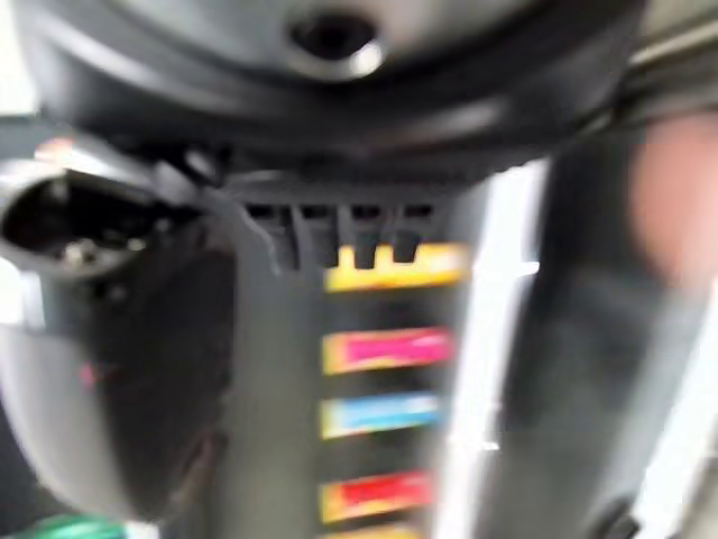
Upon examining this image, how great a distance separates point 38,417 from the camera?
9.4 cm

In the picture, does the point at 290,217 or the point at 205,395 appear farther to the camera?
the point at 205,395

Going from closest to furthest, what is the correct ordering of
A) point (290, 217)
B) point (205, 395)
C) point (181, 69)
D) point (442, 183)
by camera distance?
point (181, 69)
point (442, 183)
point (290, 217)
point (205, 395)

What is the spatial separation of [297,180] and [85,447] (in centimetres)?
10.7

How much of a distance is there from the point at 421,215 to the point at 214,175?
0.055 meters

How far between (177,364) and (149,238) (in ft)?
0.128

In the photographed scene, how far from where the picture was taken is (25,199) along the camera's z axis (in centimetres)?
9.2

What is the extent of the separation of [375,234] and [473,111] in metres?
0.059

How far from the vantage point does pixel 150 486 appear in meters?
0.123

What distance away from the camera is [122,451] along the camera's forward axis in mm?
108

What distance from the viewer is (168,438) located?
0.122 m

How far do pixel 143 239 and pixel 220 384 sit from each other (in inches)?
2.76

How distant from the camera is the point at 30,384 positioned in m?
0.087

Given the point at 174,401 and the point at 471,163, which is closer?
the point at 471,163

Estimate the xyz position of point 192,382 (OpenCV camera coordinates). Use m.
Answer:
(-0.055, 0.034, 0.112)

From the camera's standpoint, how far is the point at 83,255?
8.0 cm

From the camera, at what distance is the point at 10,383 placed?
0.090m

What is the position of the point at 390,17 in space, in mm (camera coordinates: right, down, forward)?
(4, -31, 39)

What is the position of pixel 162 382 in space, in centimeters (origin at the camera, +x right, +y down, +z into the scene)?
(-5.8, 3.0, 10.1)

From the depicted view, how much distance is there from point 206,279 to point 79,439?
0.199ft

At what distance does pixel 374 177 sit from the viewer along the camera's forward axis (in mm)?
64

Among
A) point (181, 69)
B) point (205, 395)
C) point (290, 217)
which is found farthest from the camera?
point (205, 395)

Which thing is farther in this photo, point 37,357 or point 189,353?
point 189,353
